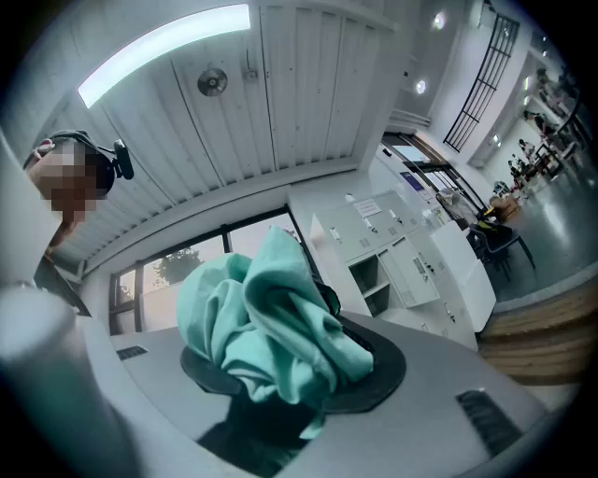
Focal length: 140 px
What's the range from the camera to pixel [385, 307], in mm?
Roughly 1001 mm from the viewpoint.
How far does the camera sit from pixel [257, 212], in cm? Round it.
196 cm, roughly.
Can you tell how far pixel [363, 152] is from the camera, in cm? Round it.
I'd say 176 cm.
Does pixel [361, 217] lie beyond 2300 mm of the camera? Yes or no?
no
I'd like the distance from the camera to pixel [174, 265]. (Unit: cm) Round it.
Around 165 cm.
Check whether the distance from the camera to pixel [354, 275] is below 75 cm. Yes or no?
no
